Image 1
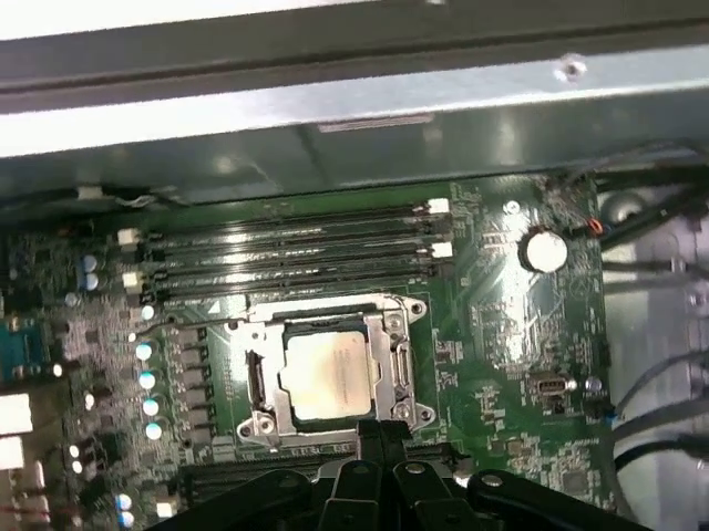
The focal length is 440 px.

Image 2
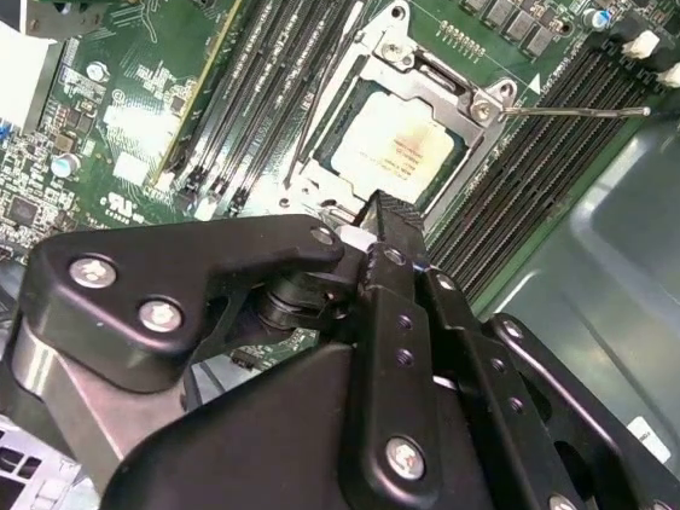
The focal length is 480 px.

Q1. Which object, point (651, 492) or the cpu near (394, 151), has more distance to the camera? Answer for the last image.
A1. cpu near (394, 151)

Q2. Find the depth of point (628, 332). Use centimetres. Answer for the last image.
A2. 17.1

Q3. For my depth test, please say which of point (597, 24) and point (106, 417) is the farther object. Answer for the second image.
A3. point (597, 24)

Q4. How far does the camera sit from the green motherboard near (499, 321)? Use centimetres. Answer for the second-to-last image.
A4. 22.6

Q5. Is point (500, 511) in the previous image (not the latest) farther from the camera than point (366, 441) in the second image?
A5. Yes.

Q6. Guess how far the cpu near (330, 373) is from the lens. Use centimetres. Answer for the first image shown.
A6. 22.0

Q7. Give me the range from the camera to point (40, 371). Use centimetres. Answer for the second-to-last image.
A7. 22.9

